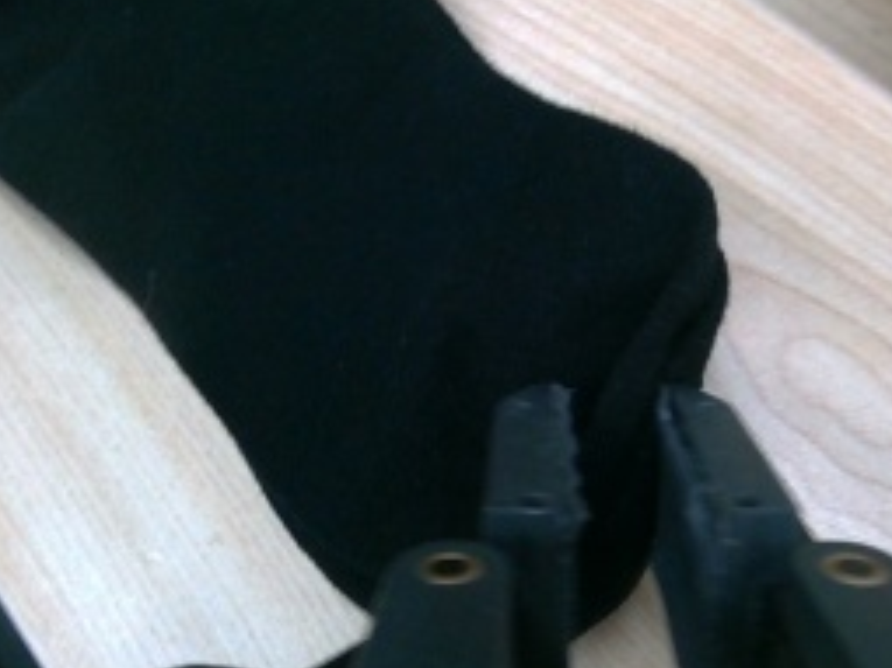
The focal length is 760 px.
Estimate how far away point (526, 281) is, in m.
0.118
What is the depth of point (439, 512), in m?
0.108
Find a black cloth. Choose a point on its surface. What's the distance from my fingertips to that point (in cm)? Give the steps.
Where the fingertips would meet: at (604, 442), depth ~ 11.2 cm
Black cloth: at (393, 243), depth ~ 12.9 cm
Forward = object depth - fingertip depth = 12.9 - 11.2 = 1.7 cm
Right of the fingertips ~ -3.4 cm
Down from the fingertips ~ -3.3 cm
Total distance = sqrt(forward**2 + right**2 + down**2) = sqrt(1.7**2 + (-3.4)**2 + (-3.3)**2) = 5.0 cm
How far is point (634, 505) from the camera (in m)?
0.098
